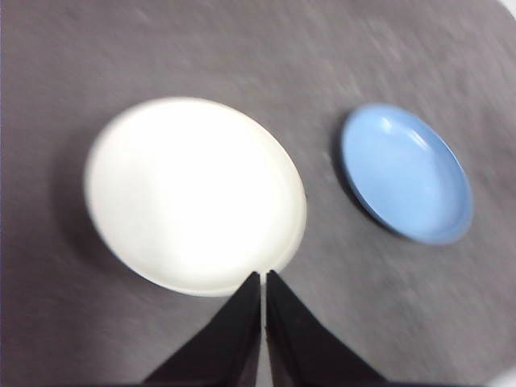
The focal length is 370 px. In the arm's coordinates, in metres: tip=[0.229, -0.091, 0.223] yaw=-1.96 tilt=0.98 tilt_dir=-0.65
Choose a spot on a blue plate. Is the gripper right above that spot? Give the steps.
Blue plate: pixel (407, 173)
Where the gripper would land: (170, 368)
Error right in the image: about 0.283 m
Error up in the image: about 0.251 m
Image right, in the arm's axes = (cos(yaw), sin(yaw)) = (cos(-1.96), sin(-1.96)) = (-0.379, -0.925)
Image up, in the arm's axes = (-sin(yaw), cos(yaw)) = (0.925, -0.379)
Move = error right * image right + error up * image up = 0.283 * (-0.379, -0.925) + 0.251 * (0.925, -0.379) = (0.125, -0.357) m
Target = tip + move = (0.229, -0.091) + (0.125, -0.357) = (0.354, -0.448) m
Length of the move = sqrt(0.125^2 + (-0.357)^2) = 0.378 m
Lined up (within 0.02 m)? 0.378 >= 0.02, so no
